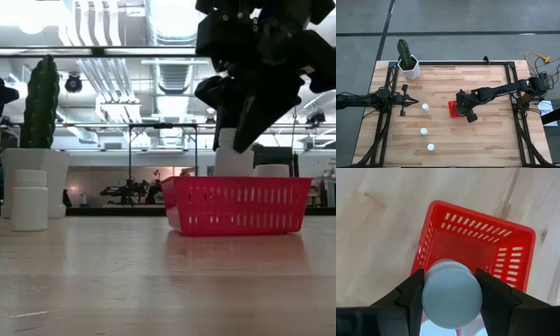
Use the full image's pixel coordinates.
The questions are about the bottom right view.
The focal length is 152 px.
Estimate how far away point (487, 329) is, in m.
0.084
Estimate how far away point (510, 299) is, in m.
0.065
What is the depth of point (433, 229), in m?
0.188
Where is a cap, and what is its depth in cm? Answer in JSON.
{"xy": [452, 293], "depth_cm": 8.6}
